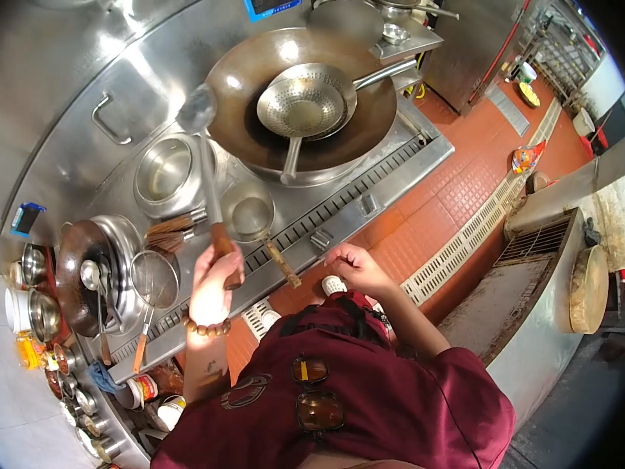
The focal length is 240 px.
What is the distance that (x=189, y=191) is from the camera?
722mm

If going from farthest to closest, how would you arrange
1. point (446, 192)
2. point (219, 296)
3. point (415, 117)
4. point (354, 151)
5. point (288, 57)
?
1. point (446, 192)
2. point (415, 117)
3. point (288, 57)
4. point (354, 151)
5. point (219, 296)

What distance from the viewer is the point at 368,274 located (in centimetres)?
41.6

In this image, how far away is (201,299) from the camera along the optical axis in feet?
0.959

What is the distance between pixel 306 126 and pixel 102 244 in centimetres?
93.8

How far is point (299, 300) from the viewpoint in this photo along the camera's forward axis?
1441mm

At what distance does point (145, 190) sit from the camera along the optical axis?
30.67 inches

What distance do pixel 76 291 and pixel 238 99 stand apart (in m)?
1.092

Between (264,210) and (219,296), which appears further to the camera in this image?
(264,210)

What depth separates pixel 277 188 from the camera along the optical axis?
0.802 meters

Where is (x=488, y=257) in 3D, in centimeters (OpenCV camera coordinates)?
(134.9, 17.5, 146.2)

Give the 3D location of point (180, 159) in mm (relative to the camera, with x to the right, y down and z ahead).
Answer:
(-523, -306, 827)

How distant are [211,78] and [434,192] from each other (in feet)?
4.994

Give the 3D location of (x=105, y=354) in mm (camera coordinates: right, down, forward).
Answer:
(-617, 377, 454)

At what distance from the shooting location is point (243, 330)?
1410 millimetres

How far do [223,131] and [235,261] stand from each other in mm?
457

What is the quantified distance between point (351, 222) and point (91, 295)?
1113 millimetres

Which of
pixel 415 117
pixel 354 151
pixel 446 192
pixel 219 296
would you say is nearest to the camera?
pixel 219 296

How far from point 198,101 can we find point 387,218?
126.4cm

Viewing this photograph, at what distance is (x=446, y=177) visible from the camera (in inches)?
61.44

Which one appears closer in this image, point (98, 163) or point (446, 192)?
point (98, 163)

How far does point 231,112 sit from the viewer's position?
2.126 ft
